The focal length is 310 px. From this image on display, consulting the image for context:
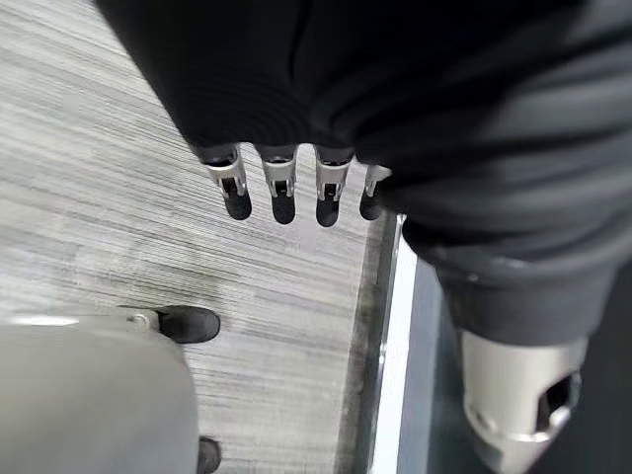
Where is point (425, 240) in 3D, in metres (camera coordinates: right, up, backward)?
(0.022, 0.003, -0.069)

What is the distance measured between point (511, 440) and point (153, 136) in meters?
0.69

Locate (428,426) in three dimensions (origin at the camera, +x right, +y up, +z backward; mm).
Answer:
(188, -314, -563)

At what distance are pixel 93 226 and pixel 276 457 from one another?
0.54 m

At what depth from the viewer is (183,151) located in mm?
609

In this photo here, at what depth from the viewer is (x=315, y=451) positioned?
0.62 metres

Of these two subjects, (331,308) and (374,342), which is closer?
(374,342)

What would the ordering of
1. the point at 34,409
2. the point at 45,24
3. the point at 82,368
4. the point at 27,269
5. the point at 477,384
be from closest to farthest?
1. the point at 477,384
2. the point at 34,409
3. the point at 82,368
4. the point at 27,269
5. the point at 45,24

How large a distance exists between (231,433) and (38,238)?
0.47 meters

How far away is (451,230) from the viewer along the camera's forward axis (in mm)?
63

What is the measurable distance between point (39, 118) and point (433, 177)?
734 millimetres

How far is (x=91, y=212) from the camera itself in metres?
0.54

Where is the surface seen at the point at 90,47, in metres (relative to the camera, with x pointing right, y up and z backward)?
(-0.443, 0.389, -0.576)

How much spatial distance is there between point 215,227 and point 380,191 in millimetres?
581

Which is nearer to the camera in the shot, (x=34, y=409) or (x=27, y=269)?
(x=34, y=409)

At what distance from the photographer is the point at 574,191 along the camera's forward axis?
0.162 ft

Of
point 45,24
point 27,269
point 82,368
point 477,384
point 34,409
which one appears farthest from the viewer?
point 45,24

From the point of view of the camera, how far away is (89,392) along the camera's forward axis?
173mm

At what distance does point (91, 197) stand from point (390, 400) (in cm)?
63.6

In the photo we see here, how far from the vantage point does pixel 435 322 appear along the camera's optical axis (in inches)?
23.50

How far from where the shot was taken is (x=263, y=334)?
616 millimetres

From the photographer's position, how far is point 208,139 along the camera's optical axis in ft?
0.30
